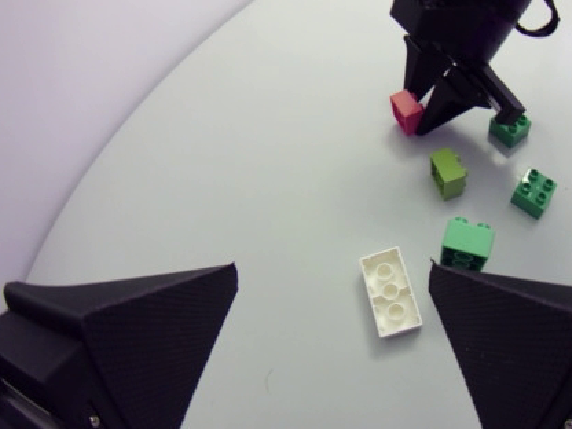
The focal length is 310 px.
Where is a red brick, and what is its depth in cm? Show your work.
Pixel: (407, 110)
Opposite edges: (398, 91), (416, 127)
Size in pixels = √((416 − 398)² + (127 − 91)²) = 40 px
True size ≈ 3.9 cm
Depth = focal length × true size / size in pixels = 310 × 3.9 / 40 = 30.2 cm
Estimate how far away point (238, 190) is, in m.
0.337
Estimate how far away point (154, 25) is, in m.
0.503
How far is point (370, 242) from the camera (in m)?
0.263
